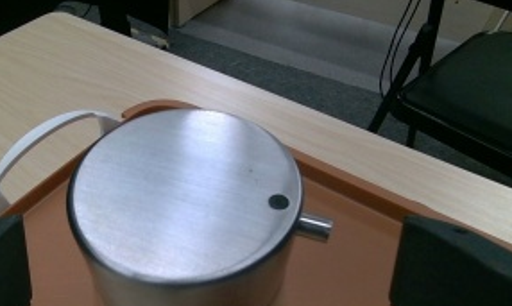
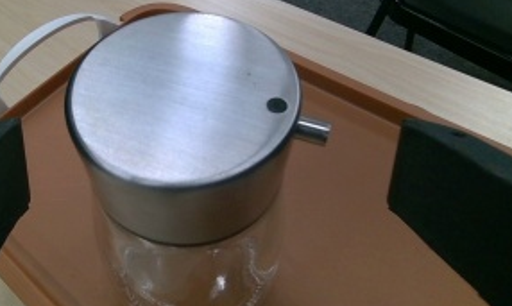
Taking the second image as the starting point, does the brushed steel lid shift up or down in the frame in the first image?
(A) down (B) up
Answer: (A)
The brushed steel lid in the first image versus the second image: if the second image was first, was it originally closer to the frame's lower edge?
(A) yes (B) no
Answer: (B)
